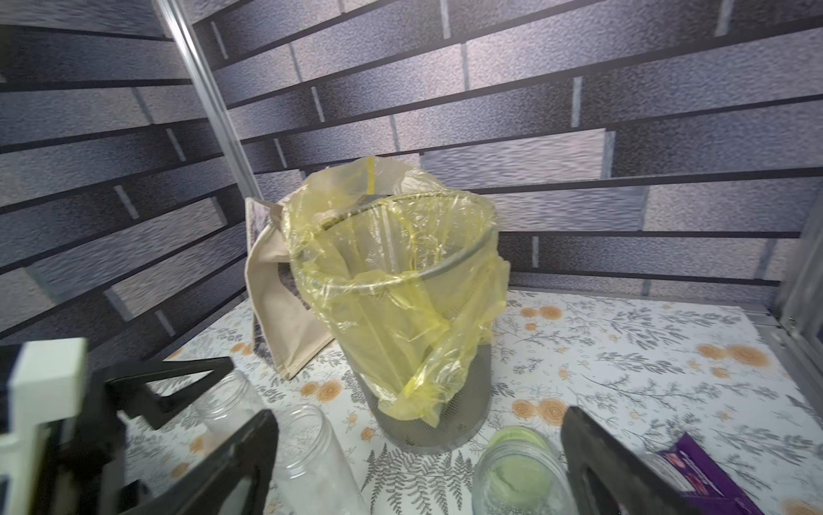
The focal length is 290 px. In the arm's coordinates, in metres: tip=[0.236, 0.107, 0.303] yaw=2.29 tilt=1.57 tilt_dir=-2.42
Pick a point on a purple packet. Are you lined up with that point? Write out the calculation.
Purple packet: at (704, 473)
Spot straight below the gripper: below the picture
Offset right in the picture: about 0.245 m
Offset up in the picture: about 0.108 m
Picture right, in the arm's axes = (cos(yaw), sin(yaw)) = (cos(2.29), sin(2.29)) = (-0.659, 0.752)
Picture up, in the arm's axes = (-sin(yaw), cos(yaw)) = (-0.752, -0.659)
Move = offset right * picture right + offset up * picture up = 0.245 * (-0.659, 0.752) + 0.108 * (-0.752, -0.659) = (-0.243, 0.113) m
New position = tip + move = (0.236, 0.107) + (-0.243, 0.113) = (-0.007, 0.220) m
Length of the move = sqrt((-0.243)^2 + 0.113^2) = 0.268 m
Lined up (within 0.02 m)? 0.268 >= 0.02, so no
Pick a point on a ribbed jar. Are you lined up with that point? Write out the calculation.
Ribbed jar: at (517, 479)
Spot straight below the gripper: below the picture
Offset right in the picture: about 0.053 m
Offset up in the picture: about 0.079 m
Picture right, in the arm's axes = (cos(yaw), sin(yaw)) = (cos(2.29), sin(2.29)) = (-0.659, 0.752)
Picture up, in the arm's axes = (-sin(yaw), cos(yaw)) = (-0.752, -0.659)
Move = offset right * picture right + offset up * picture up = 0.053 * (-0.659, 0.752) + 0.079 * (-0.752, -0.659) = (-0.094, -0.012) m
New position = tip + move = (0.236, 0.107) + (-0.094, -0.012) = (0.142, 0.095) m
Length of the move = sqrt((-0.094)^2 + (-0.012)^2) = 0.095 m
Lined up (within 0.02 m)? 0.095 >= 0.02, so no
